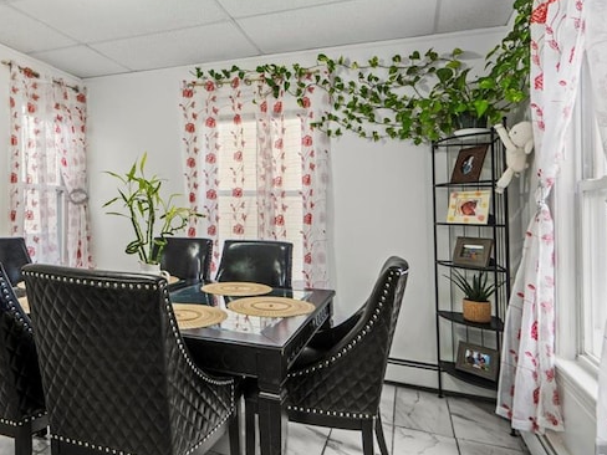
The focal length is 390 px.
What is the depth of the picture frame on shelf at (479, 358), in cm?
245.3
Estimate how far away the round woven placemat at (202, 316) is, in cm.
172.2
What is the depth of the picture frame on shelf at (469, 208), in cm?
248.4
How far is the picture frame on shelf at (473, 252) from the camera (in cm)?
252.6
